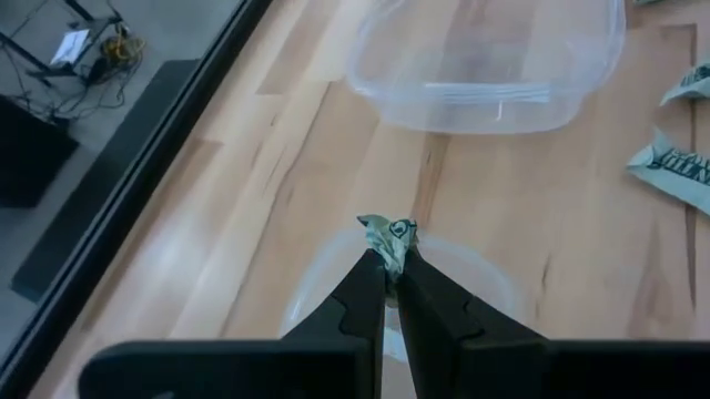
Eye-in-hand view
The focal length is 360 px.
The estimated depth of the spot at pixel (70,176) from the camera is two hundred one centimetres.
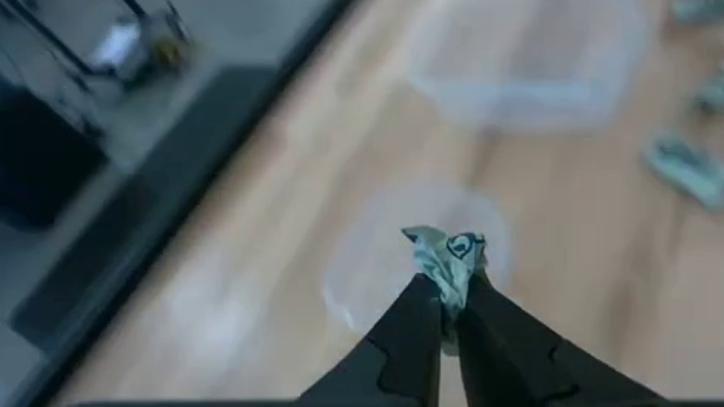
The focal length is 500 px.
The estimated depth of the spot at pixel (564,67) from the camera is thirty-five centimetres.
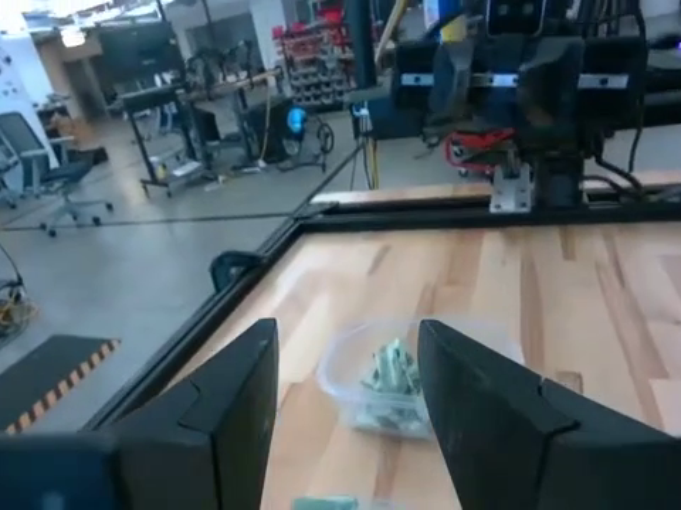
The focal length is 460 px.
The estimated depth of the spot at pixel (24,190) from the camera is three hundred ninety-five centimetres.
